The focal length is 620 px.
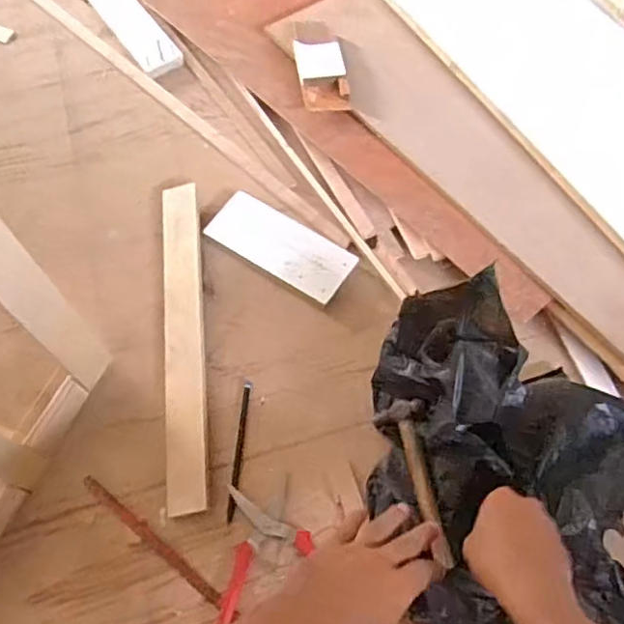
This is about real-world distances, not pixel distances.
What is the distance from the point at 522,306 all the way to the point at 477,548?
1.081 ft

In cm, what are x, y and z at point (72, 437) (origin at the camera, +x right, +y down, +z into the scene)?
(-28.3, 14.8, 73.3)

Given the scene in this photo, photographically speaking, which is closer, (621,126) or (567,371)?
(567,371)

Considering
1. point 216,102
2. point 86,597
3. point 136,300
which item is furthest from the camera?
point 216,102

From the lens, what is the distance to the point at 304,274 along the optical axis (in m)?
0.81

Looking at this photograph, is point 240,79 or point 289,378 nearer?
point 289,378

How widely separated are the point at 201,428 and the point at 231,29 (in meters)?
0.65

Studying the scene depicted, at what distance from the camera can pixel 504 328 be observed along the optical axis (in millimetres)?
633

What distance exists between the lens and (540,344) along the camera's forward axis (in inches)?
30.97

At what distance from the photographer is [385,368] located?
29.37 inches

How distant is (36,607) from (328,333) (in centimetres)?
45.2

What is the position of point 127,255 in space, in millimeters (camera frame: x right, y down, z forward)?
(-265, -81, 888)

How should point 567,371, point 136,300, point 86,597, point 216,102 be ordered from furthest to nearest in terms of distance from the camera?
point 216,102, point 136,300, point 567,371, point 86,597

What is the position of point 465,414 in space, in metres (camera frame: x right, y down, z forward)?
(0.148, 0.100, 0.601)

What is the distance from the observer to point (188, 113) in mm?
970

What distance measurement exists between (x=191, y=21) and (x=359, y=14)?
283 millimetres

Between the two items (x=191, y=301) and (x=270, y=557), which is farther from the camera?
(x=191, y=301)

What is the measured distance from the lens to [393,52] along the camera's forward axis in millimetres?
932

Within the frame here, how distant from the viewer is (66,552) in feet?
2.29

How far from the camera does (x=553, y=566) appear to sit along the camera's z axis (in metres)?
0.49

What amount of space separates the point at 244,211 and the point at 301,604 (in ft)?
1.82

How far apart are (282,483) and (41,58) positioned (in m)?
0.81

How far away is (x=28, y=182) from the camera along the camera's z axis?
0.92 meters
